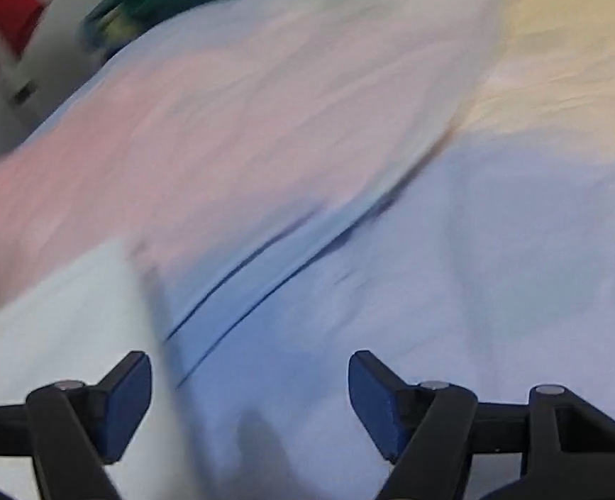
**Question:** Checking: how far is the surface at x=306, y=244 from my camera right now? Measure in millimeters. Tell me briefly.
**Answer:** The depth of the surface at x=306, y=244 is 304 mm.

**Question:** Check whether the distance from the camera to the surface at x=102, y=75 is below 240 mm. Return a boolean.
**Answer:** False

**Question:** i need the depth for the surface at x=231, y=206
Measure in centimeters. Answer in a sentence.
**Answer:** The camera is separated from the surface at x=231, y=206 by 35.5 cm.

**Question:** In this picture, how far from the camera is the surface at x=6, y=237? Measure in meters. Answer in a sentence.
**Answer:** From the lens, the surface at x=6, y=237 is about 0.450 m away.

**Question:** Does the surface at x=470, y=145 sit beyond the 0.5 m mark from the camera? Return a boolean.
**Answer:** False

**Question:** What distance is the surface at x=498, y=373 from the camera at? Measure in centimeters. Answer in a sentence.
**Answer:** From where the picture was taken, the surface at x=498, y=373 is about 21.4 cm away.

